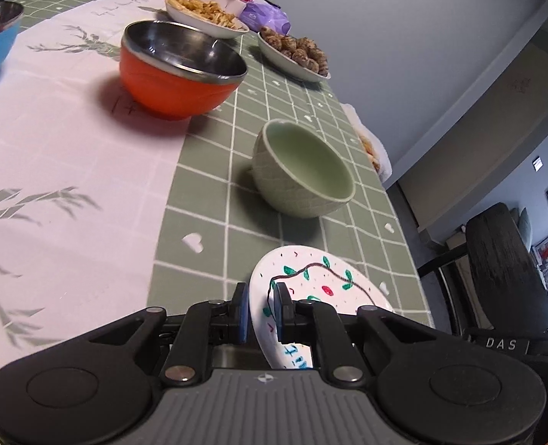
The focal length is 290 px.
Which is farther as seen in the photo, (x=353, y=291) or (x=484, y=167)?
(x=484, y=167)

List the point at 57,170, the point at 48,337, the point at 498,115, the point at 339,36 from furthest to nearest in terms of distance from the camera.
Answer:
1. the point at 498,115
2. the point at 339,36
3. the point at 57,170
4. the point at 48,337

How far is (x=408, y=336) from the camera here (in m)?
0.080

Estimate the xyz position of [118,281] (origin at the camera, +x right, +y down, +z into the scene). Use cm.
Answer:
(-8.9, 3.4, 14.4)

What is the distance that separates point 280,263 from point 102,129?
0.599 feet

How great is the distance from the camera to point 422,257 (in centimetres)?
209.4

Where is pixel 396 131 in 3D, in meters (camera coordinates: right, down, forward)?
(0.613, -0.452, 1.279)

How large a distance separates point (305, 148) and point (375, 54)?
1.001 metres

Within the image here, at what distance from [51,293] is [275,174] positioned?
6.70 inches

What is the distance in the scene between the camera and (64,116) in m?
0.183

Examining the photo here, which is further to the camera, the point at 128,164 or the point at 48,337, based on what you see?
the point at 128,164

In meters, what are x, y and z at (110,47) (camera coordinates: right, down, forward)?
(-0.214, -0.233, 0.280)

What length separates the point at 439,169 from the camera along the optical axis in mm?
2253

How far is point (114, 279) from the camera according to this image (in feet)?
0.470

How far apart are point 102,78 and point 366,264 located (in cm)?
34.3

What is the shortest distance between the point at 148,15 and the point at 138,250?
509 millimetres

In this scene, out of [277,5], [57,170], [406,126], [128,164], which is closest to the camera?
[57,170]

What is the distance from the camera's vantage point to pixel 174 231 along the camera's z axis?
187 mm

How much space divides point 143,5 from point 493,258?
1.100 meters

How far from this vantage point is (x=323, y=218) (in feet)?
0.956

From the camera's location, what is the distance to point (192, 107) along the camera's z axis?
0.231 meters

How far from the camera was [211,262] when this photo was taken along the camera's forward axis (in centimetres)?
18.9

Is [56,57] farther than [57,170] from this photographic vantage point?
Yes
